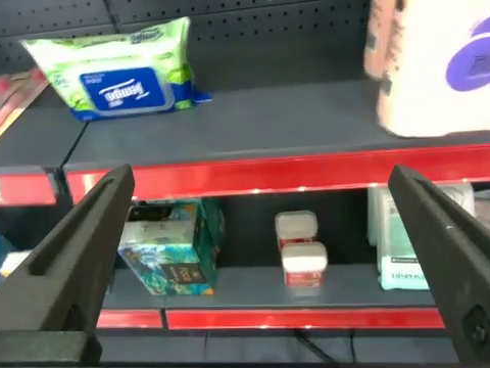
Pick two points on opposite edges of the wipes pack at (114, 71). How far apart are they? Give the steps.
True span ~ 9.7 cm
Edges: (109, 35), (121, 116)
Apparent span = sqrt((121 - 109)**2 + (116 - 35)**2) = 82 px
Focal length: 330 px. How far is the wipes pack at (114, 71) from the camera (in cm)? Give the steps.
Distance = focal length * true span / apparent span = 330 * 9.7 / 82 = 39.0 cm
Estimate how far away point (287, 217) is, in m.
0.70
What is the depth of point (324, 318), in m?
0.64
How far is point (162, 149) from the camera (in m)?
0.38
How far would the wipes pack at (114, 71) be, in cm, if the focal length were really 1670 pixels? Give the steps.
Distance = focal length * true span / apparent span = 1670 * 9.7 / 82 = 197.5 cm
